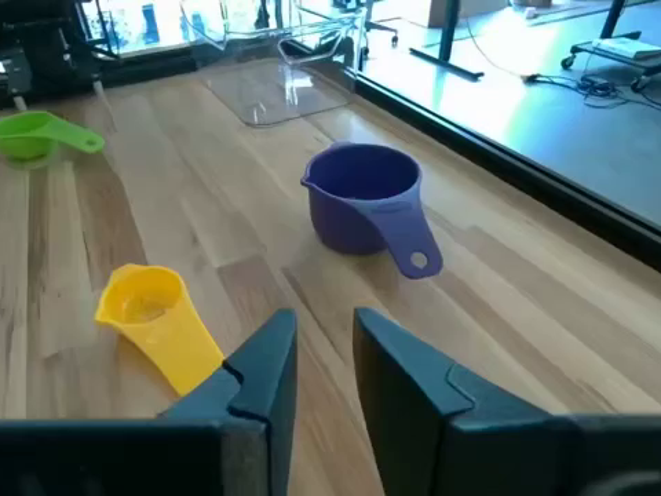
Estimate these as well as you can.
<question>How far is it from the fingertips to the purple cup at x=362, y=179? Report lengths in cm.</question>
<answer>It's 27.1 cm.</answer>
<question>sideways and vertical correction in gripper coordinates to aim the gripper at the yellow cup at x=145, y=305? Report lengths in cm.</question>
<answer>The alignment correction needed for the yellow cup at x=145, y=305 in the tool frame is 10.6 cm left and 8.5 cm down.</answer>
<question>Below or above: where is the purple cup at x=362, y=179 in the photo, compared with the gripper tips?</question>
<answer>In the photo, the purple cup at x=362, y=179 is above the gripper tips.</answer>
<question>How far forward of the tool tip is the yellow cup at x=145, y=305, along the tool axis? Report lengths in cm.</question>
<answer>Roughly 17.1 cm ahead of the tips.</answer>
